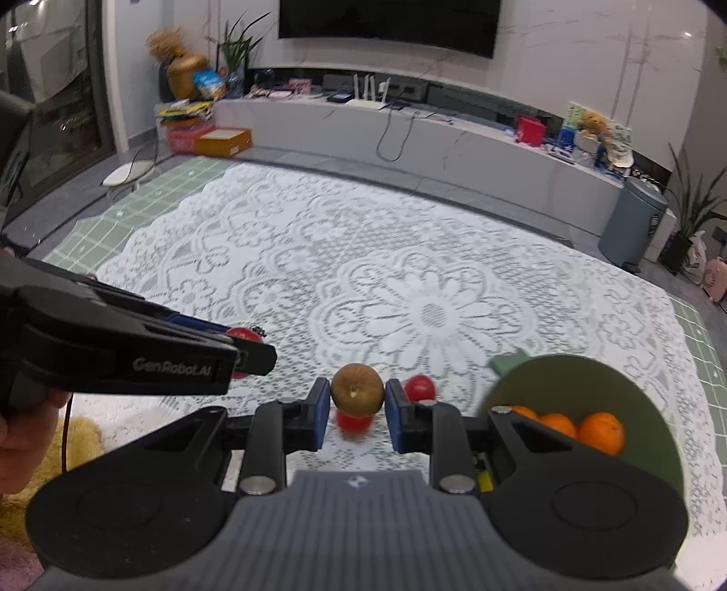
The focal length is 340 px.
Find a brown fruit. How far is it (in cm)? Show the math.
Pixel: (357, 386)
Edges: (357, 363), (357, 418)
Apparent size = 418 - 363 = 55 px
Actual size: about 2.5 cm
Depth = focal length * actual size / apparent size = 340 * 2.5 / 55 = 15.5 cm
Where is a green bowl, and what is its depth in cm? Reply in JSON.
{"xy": [574, 386], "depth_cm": 23.2}
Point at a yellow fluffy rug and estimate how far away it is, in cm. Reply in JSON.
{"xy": [84, 436], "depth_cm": 21.2}
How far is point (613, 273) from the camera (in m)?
0.47
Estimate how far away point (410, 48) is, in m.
1.43
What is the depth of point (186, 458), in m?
0.06
